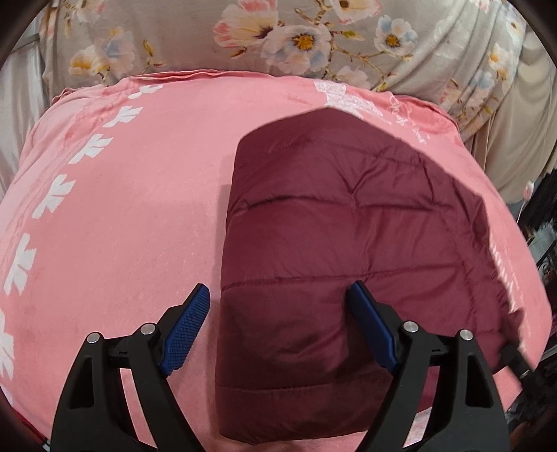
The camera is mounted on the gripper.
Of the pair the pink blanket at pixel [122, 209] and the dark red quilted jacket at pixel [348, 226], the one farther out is the pink blanket.
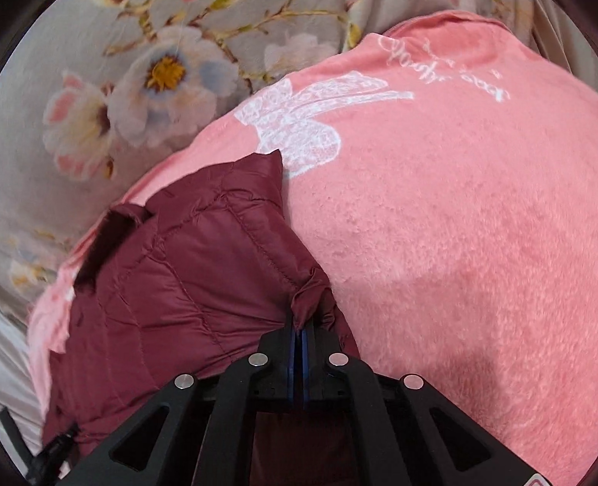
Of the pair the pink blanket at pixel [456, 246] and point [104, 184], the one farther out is point [104, 184].
